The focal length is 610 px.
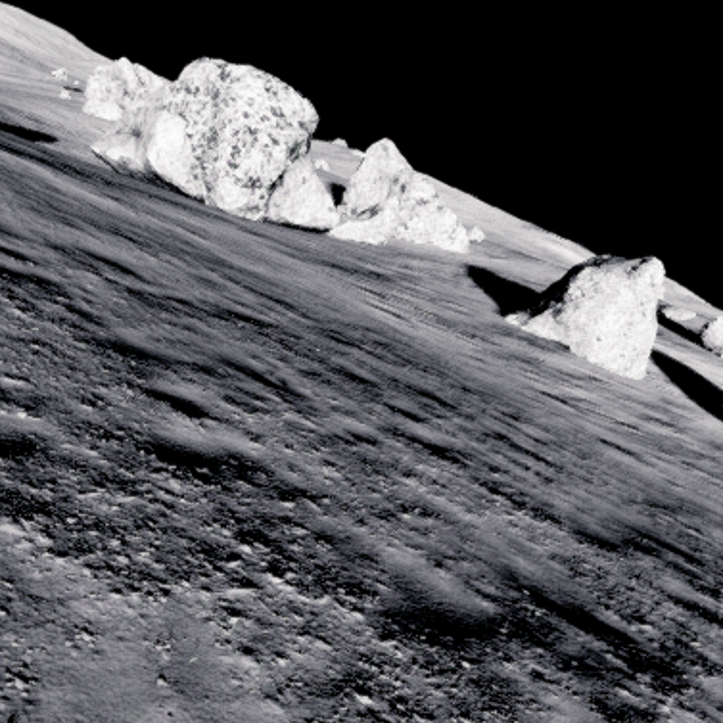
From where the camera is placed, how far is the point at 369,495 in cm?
570

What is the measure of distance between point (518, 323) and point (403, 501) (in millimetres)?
22388

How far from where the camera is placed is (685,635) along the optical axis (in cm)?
605

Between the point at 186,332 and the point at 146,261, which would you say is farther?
the point at 146,261

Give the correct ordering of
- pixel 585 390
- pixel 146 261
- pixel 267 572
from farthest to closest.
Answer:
pixel 585 390 → pixel 146 261 → pixel 267 572

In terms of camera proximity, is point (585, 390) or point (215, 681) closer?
point (215, 681)

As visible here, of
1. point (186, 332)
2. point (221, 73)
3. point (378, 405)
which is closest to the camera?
point (186, 332)

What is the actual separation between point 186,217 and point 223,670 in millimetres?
19789

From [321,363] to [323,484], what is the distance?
432 cm

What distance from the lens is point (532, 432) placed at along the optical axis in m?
11.9

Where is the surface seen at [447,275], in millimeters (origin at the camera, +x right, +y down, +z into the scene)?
(4937, -5111, 35954)

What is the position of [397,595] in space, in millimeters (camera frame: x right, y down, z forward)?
(237, 1590, 4292)

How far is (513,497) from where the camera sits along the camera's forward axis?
7.62 meters

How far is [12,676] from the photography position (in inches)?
92.8

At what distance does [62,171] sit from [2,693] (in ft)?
64.6

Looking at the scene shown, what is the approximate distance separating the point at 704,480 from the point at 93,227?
1466cm

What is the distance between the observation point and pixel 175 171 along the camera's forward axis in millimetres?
30865

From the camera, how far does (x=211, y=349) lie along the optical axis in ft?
25.3

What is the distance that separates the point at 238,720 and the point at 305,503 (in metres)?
2.32

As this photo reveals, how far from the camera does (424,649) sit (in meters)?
3.84

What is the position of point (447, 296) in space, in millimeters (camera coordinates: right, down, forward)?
(3898, -3067, 28435)

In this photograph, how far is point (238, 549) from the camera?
3905mm

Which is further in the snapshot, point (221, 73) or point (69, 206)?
point (221, 73)
